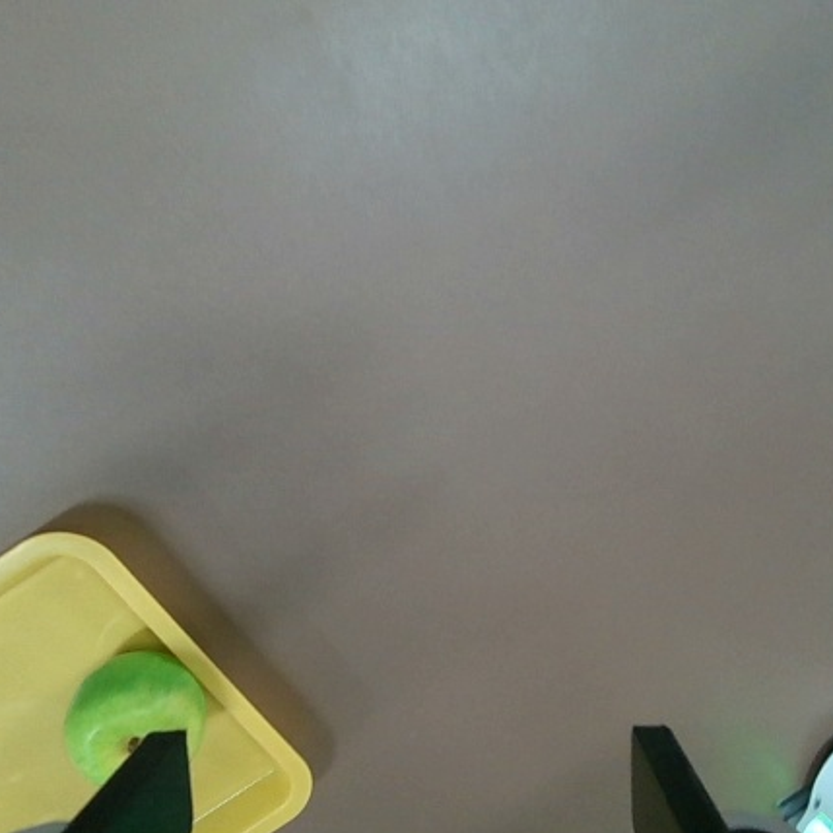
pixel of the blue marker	No blue marker in view
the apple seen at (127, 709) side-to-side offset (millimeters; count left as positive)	178
